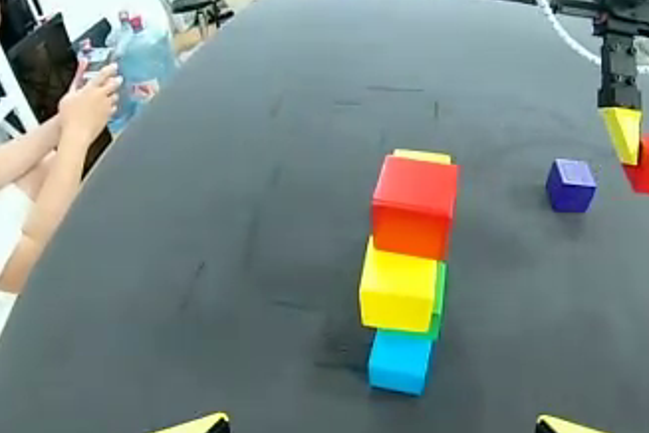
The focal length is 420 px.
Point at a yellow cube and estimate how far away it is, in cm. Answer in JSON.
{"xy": [397, 285], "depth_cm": 17.0}
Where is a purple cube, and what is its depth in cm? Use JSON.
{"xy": [570, 181], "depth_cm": 29.0}
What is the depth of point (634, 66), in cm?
20.3
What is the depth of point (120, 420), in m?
0.216
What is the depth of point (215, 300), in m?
0.269
